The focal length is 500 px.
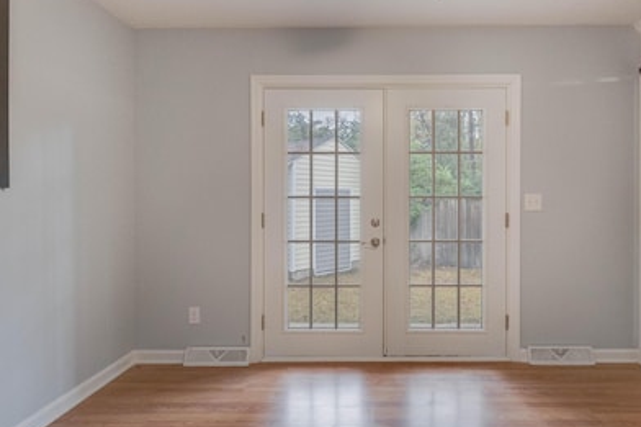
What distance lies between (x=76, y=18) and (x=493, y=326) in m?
3.36

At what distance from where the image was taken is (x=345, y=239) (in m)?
3.69

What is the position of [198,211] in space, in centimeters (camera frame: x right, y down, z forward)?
(-88, -1, 381)

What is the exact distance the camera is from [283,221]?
3.74 meters

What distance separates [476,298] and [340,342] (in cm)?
106

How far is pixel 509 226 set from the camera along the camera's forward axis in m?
3.51

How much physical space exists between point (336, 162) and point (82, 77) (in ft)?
5.47

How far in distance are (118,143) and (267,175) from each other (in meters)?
1.02

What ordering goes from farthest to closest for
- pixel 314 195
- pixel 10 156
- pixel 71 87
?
pixel 314 195 → pixel 71 87 → pixel 10 156

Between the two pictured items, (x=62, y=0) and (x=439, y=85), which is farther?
(x=439, y=85)

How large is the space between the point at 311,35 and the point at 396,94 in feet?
2.47

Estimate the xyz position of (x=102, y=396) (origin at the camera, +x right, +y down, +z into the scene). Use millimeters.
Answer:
(-1308, 1117, 3189)

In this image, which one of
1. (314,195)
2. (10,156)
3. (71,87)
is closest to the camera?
(10,156)

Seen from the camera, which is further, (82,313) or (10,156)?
(82,313)

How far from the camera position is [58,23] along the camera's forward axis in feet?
9.70

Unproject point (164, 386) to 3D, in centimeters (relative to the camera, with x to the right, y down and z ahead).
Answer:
(-99, 112, 332)

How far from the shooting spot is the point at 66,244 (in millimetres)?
3016

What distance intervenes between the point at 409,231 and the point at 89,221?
2101 mm

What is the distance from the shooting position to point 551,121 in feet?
11.4

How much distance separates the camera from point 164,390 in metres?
3.26

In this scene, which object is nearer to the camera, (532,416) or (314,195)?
(532,416)

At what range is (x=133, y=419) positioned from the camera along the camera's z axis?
9.29ft

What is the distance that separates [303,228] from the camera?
147 inches
